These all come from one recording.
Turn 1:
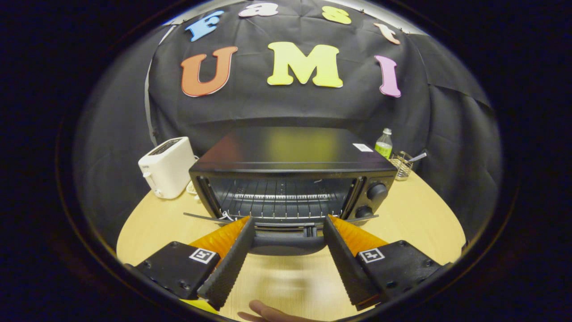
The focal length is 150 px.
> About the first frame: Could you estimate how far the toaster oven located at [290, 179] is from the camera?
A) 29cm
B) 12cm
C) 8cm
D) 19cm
D) 19cm
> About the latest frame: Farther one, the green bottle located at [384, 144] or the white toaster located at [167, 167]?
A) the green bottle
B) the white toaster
A) the green bottle
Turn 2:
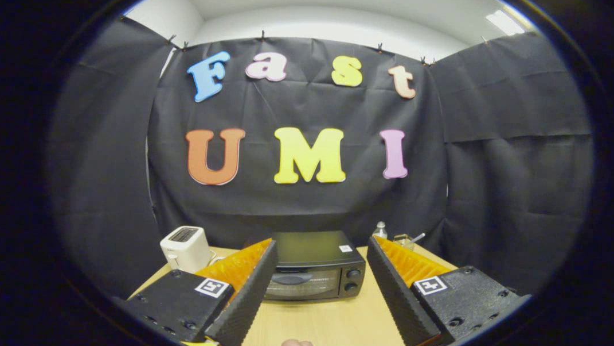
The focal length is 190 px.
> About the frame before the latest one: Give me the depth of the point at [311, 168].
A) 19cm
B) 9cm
A) 19cm
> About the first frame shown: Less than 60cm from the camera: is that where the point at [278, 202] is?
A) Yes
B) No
A) Yes
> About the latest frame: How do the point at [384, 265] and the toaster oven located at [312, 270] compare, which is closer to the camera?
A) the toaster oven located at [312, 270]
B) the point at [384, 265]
B) the point at [384, 265]
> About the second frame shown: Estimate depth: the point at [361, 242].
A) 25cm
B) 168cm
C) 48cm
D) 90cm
D) 90cm
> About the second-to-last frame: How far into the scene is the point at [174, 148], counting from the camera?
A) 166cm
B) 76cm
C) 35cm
C) 35cm
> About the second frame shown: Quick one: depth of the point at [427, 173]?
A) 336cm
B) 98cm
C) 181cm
B) 98cm
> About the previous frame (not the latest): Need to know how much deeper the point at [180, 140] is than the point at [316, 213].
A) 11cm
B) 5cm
A) 11cm
